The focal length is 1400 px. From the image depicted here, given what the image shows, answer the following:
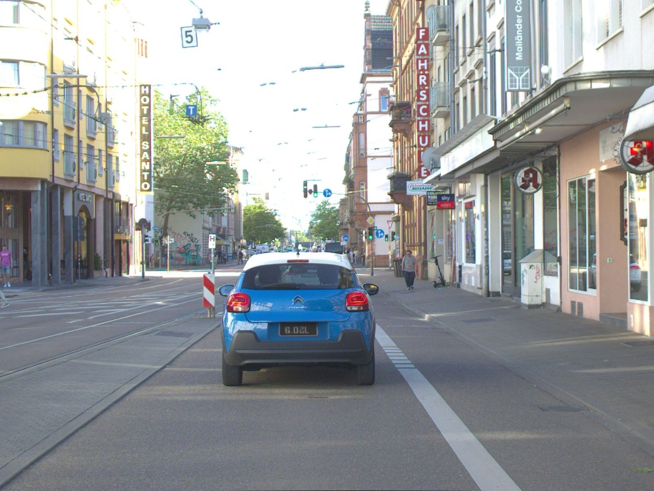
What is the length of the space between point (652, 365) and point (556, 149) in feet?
46.3

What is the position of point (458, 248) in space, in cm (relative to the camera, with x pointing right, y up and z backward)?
(531, -12, -5666)

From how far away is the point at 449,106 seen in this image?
53.4 metres

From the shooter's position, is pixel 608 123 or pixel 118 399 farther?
pixel 608 123

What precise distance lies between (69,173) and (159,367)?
52.1 meters

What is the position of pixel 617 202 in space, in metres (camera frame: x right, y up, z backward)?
(5.20, 0.76, -25.05)

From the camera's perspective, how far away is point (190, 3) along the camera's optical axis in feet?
85.2

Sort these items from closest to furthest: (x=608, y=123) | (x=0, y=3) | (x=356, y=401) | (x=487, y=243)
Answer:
(x=356, y=401)
(x=608, y=123)
(x=487, y=243)
(x=0, y=3)

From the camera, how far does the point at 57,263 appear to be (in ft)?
221

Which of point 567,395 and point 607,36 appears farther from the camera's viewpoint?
point 607,36

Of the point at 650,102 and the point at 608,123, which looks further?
the point at 608,123

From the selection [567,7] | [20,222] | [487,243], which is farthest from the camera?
[20,222]

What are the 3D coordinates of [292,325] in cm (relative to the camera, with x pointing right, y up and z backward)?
(-36, -82, -1466)

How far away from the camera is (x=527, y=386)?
15951 mm

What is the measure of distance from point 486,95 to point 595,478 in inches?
1484

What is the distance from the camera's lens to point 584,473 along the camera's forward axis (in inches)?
373

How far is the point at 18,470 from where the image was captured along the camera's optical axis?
9645mm

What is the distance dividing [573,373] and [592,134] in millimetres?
10206

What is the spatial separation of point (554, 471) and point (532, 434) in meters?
1.85

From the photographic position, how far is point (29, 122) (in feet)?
210

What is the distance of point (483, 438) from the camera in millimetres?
11488

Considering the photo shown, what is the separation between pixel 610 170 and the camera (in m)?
25.0

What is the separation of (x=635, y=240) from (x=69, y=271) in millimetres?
49270
